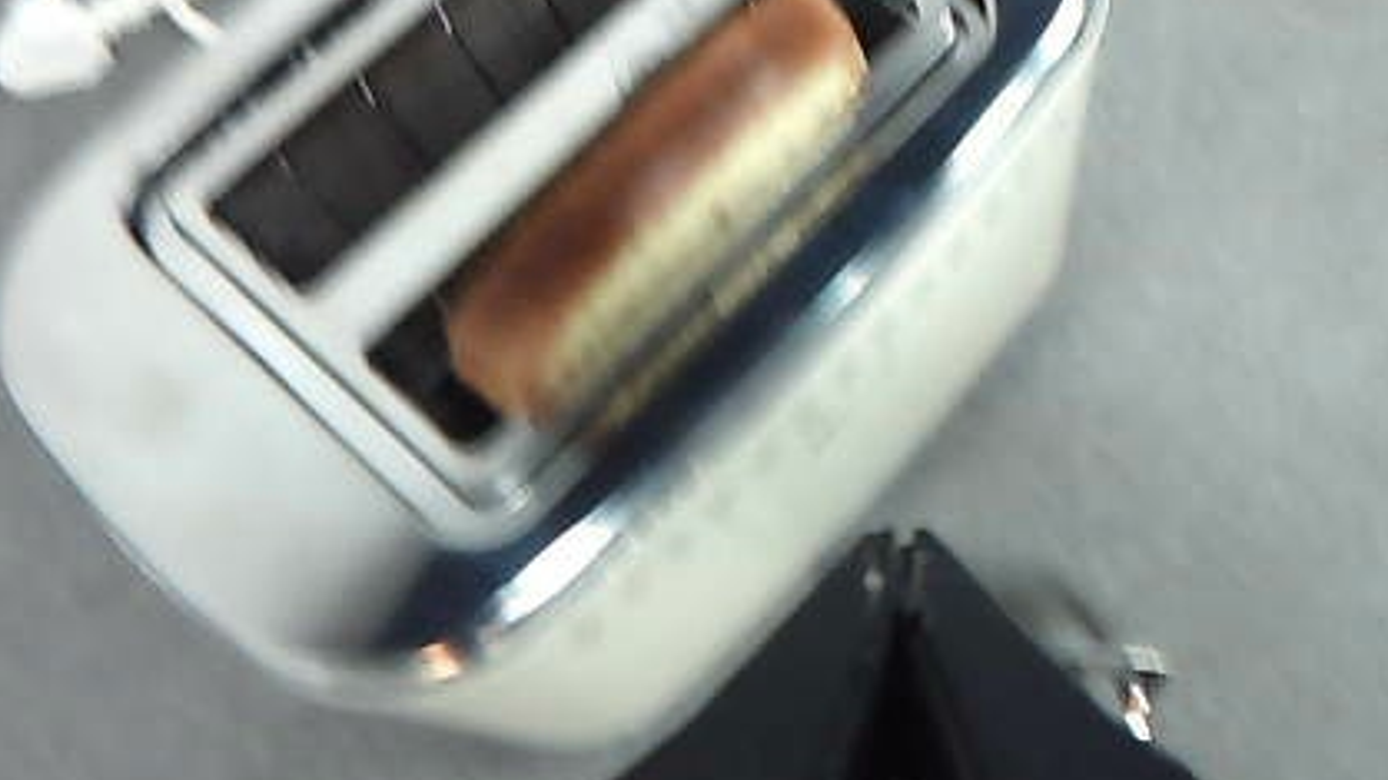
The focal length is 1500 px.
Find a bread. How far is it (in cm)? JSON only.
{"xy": [715, 141], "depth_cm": 30.0}
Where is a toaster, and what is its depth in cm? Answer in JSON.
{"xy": [227, 280], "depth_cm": 31.6}
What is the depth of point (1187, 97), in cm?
53.5
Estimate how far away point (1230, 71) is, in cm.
53.8
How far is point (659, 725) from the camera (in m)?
0.462
